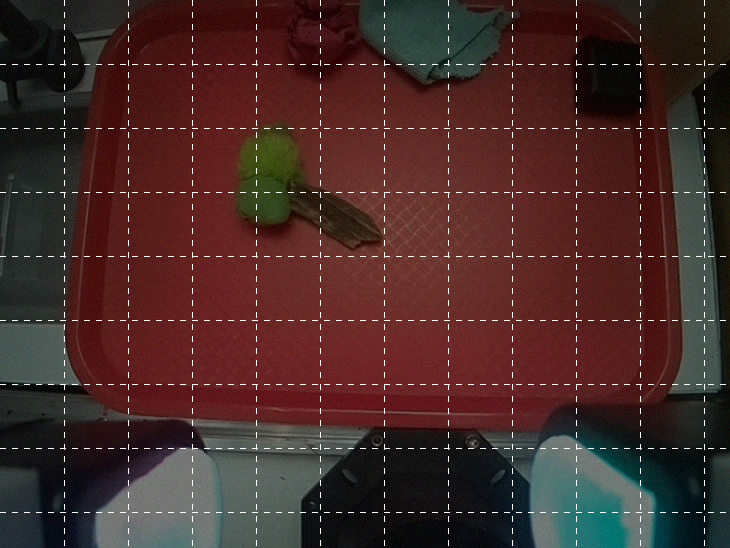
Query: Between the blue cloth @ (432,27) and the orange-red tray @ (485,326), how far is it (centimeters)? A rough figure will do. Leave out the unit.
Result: 22
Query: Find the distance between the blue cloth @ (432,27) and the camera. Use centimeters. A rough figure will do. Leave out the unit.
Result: 31
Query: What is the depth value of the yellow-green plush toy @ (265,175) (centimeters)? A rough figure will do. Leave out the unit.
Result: 27
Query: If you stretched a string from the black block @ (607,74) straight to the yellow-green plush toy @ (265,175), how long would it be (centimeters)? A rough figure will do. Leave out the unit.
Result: 24
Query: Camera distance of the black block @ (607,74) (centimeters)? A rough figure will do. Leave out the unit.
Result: 29
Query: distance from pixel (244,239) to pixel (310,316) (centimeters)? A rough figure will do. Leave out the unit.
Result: 7
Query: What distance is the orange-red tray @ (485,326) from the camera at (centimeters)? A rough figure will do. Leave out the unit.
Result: 28
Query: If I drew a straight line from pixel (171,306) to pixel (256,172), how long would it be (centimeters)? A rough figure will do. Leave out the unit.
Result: 11
